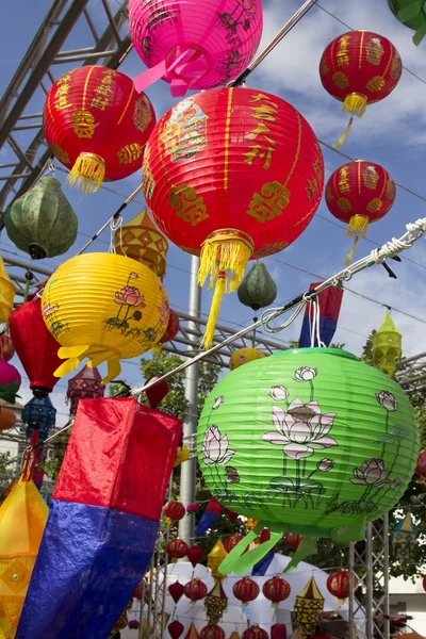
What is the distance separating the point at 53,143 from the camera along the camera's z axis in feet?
10.0

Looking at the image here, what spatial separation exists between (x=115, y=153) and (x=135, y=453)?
4.88 feet

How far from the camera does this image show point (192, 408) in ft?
34.7

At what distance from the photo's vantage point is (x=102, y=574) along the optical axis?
2705 millimetres

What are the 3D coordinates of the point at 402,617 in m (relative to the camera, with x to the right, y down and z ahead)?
(2.94, 4.63, 9.58)

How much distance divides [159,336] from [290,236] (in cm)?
107

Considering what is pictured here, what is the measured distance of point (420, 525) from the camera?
32.9 feet

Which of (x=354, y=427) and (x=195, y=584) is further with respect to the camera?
(x=195, y=584)

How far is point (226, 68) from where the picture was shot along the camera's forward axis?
2338mm

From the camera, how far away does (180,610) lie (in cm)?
862

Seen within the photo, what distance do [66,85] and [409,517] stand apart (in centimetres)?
657

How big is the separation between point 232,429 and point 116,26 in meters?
4.09

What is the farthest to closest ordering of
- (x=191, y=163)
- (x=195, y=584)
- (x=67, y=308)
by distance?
1. (x=195, y=584)
2. (x=67, y=308)
3. (x=191, y=163)

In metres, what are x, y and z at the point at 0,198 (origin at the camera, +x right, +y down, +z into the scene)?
(-2.11, -1.20, 6.11)

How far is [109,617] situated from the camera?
276cm

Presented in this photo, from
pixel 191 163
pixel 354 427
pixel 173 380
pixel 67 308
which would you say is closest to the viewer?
pixel 354 427

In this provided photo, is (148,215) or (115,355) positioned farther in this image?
(148,215)

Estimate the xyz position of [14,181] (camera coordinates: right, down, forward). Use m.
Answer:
(-1.92, -1.34, 5.96)

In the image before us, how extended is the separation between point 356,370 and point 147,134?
76.4 inches

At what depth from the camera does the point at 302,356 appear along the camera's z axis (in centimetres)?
173

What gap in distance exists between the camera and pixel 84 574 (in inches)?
106

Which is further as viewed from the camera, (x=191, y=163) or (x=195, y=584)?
(x=195, y=584)

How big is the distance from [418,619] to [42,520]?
1494 cm
